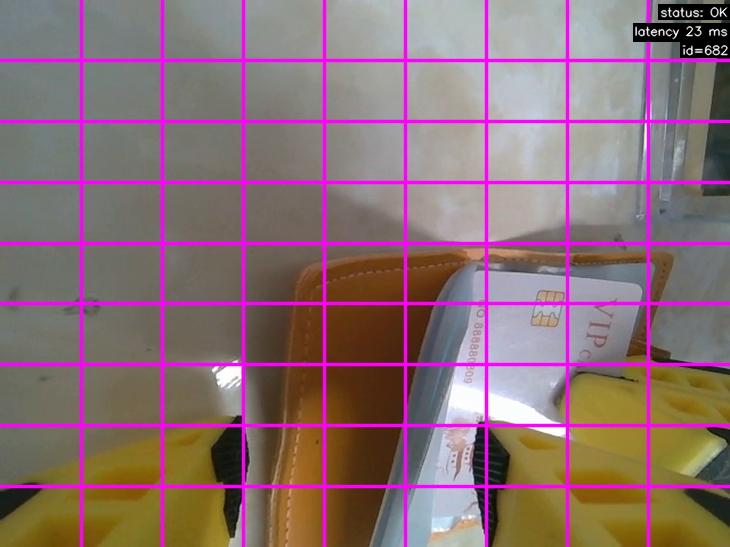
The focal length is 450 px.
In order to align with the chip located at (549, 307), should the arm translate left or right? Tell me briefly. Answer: Should be right.
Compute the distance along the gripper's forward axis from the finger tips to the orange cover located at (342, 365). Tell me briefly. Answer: 2.0cm or so.
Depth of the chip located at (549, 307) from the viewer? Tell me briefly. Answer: It's roughly 13.0cm from the lens.
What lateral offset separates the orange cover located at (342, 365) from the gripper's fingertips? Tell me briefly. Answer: That's 0.5cm to the left.
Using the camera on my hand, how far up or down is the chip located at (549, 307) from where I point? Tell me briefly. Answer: 0.7cm up in the tool frame.
